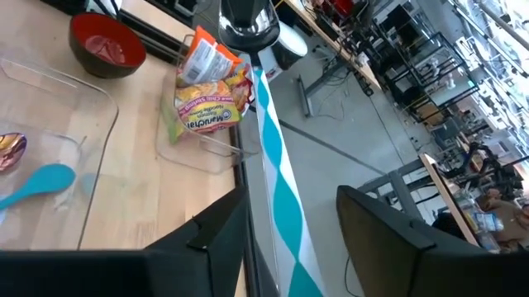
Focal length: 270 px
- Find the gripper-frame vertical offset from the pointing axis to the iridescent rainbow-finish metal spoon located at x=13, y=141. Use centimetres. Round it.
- 4 centimetres down
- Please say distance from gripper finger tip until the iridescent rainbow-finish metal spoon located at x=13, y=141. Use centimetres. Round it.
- 37 centimetres
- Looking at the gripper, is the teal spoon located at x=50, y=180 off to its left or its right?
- left
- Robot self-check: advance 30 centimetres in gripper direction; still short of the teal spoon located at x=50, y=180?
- no
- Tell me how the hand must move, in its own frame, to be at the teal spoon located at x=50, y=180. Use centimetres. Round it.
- 27 centimetres left; 9 centimetres down; 19 centimetres forward
